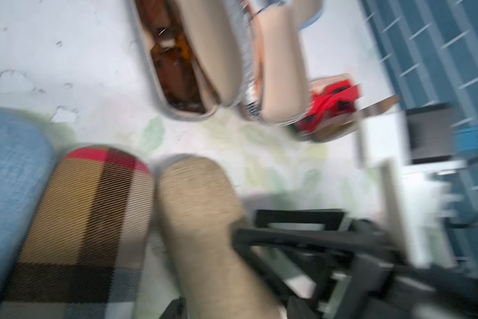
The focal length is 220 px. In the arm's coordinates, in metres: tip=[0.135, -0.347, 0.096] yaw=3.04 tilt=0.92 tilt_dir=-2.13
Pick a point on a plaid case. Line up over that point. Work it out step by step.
Plaid case: at (65, 311)
Going straight down, the gripper lands at: (188, 284)
Gap right in the image ≈ -0.066 m
Gap up in the image ≈ -0.008 m
Image right, in the arm's axes = (cos(yaw), sin(yaw)) = (cos(3.04), sin(3.04)) = (-0.995, 0.101)
Image up, in the arm's axes = (-sin(yaw), cos(yaw)) = (-0.101, -0.995)
Move = gap right * image right + gap up * image up = -0.066 * (-0.995, 0.101) + (-0.008) * (-0.101, -0.995) = (0.066, 0.001) m
Target = tip + move = (0.135, -0.347) + (0.066, 0.001) = (0.201, -0.346) m
Distance to move = sqrt(0.066^2 + 0.001^2) = 0.066 m
Lined up before moving (within 0.02 m)? 0.066 >= 0.02, so no
